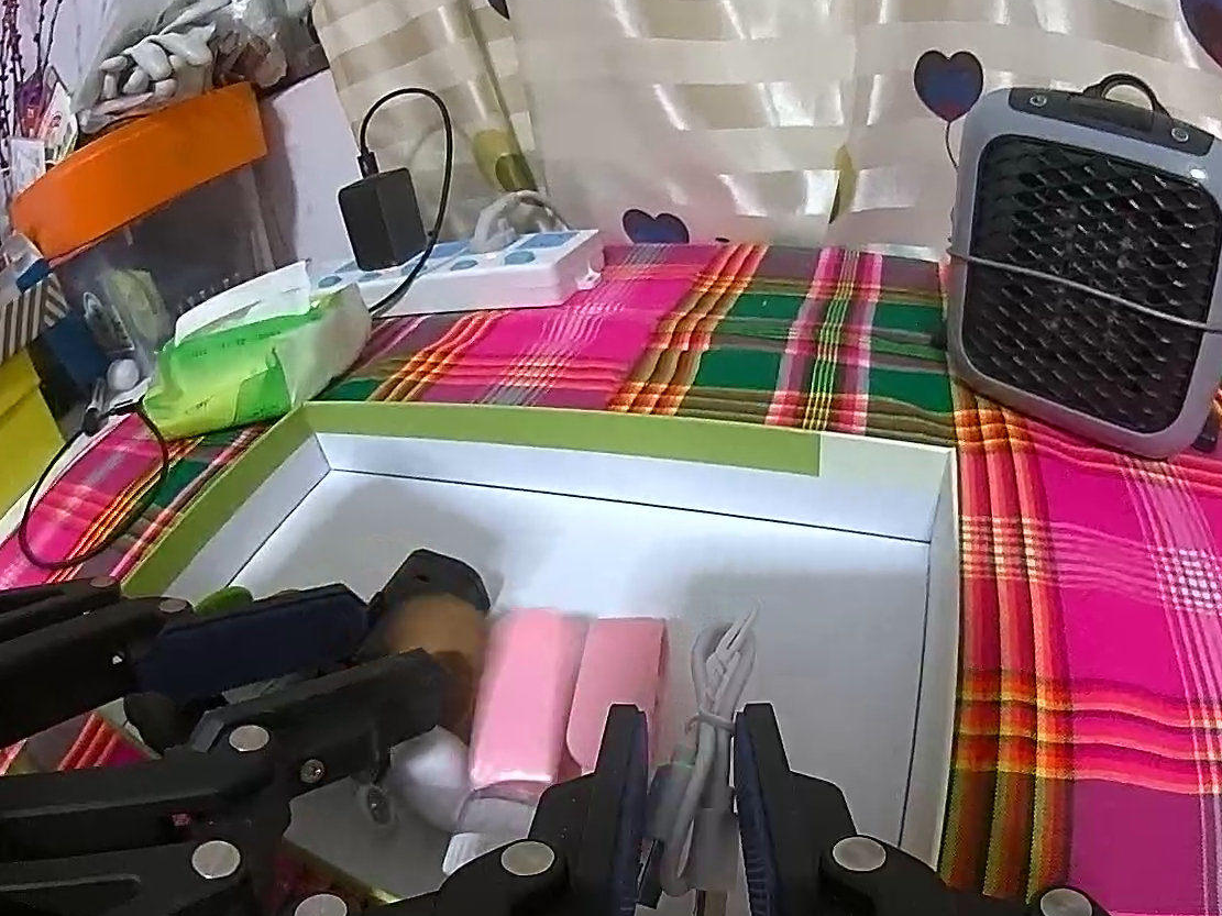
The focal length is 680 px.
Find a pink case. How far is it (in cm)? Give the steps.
Location: (621, 650)
Endpoints: (575, 688), (659, 699)
Apparent size = sqrt((659 - 575)^2 + (699 - 688)^2) = 85 px
True size: about 1.8 cm
Depth = focal length * true size / apparent size = 680 * 1.8 / 85 = 14.4 cm
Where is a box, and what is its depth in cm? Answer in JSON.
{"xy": [616, 516], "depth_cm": 21.8}
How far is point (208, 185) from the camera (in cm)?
40.3
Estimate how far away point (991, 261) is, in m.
0.22
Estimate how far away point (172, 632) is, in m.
0.11
